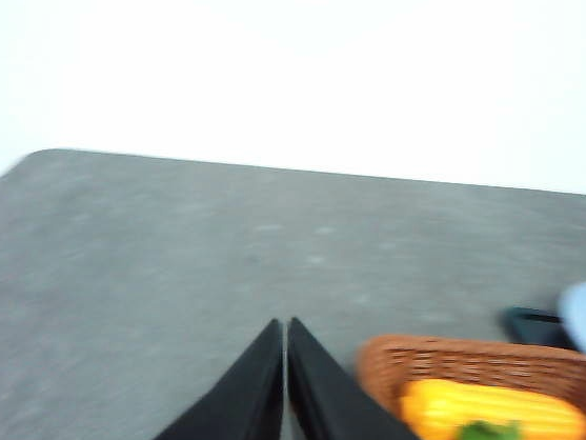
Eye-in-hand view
Input: Tell me which of the spot at x=457, y=278 and the spot at x=153, y=160 sits nearer to the lens.
Output: spot at x=457, y=278
Input: camera to the spot at x=125, y=65 distance pls
Give it in inches. Just the number.
Output: 28.2
Input: Estimate the distance from the camera to the spot at x=510, y=220. Give it in inches. Just the number.
Output: 28.8
Input: Report the depth value at the spot at x=207, y=22. Give it in inches. Just the number.
Output: 27.3
